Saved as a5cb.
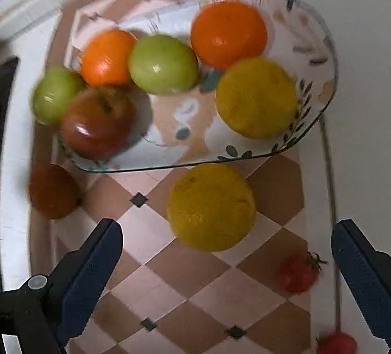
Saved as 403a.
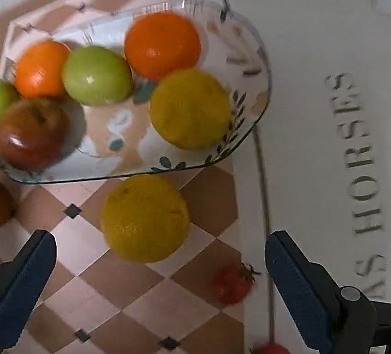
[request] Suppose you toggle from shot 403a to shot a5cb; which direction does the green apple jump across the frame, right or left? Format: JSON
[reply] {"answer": "right"}
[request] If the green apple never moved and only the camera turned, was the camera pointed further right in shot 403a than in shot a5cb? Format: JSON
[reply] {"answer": "yes"}
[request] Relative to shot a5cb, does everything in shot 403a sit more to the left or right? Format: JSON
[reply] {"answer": "left"}
